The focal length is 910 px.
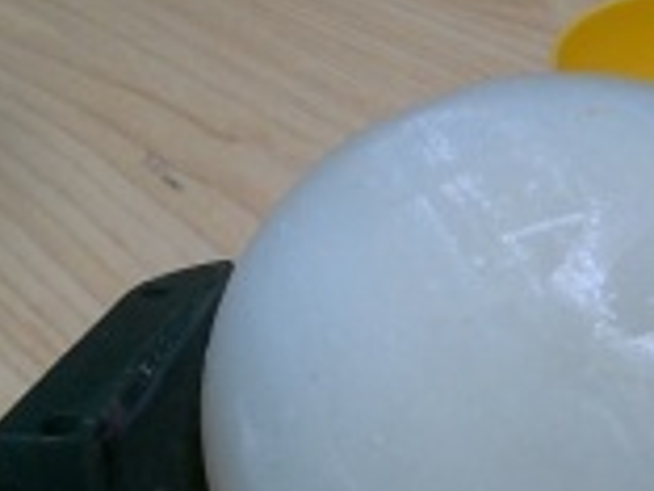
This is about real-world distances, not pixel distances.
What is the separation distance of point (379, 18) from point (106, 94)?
3.31 inches

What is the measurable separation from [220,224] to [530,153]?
0.570ft

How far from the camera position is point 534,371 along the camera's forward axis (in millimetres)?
69

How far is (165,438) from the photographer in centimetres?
7.8

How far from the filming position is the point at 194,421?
0.277ft

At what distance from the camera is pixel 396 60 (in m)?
0.27

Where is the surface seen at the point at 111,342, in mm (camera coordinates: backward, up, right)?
(-82, -8, -18)

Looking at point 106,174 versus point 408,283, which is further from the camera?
point 106,174

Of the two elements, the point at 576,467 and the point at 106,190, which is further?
the point at 106,190

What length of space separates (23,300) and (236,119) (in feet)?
0.25

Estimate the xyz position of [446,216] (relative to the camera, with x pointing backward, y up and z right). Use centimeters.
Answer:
(-7.7, 0.2, 1.0)

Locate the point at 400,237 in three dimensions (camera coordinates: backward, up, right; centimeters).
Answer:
(-7.7, 0.1, 0.6)

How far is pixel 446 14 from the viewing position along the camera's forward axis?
279 millimetres

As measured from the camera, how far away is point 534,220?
0.07 meters

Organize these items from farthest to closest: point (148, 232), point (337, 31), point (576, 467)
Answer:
1. point (337, 31)
2. point (148, 232)
3. point (576, 467)

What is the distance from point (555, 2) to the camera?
27.4 cm

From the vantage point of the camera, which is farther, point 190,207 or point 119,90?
point 119,90

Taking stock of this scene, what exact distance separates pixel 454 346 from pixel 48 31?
26.6cm

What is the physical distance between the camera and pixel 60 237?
9.98 inches

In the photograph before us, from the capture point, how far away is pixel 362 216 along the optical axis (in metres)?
0.08

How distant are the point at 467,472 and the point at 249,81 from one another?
221 millimetres

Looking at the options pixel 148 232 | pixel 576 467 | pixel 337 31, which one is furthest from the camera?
pixel 337 31
